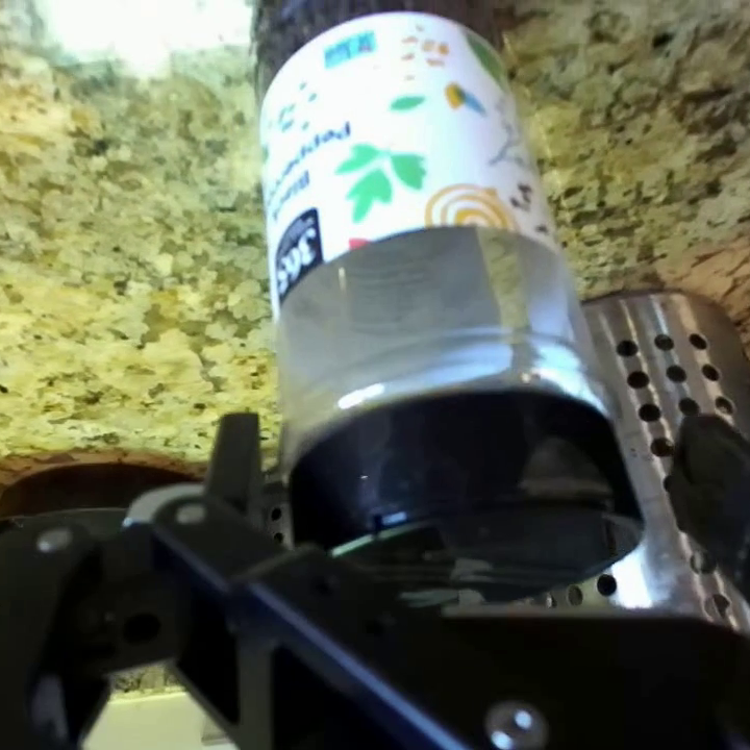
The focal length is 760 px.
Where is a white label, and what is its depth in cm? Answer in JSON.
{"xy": [391, 133], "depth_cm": 16.0}
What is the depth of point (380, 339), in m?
0.143
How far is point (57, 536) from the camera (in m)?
0.106
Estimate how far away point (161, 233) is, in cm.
27.6
